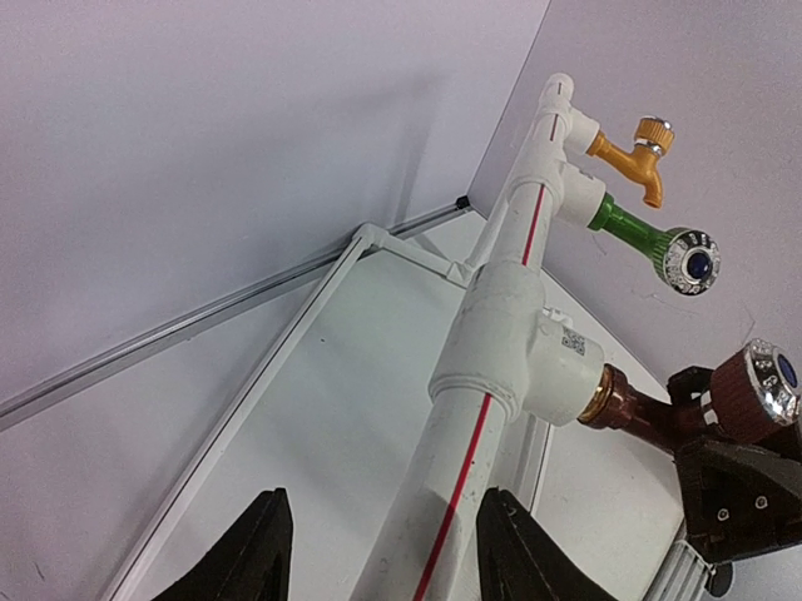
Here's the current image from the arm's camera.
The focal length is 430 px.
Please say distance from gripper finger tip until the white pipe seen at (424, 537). ~0.6 in
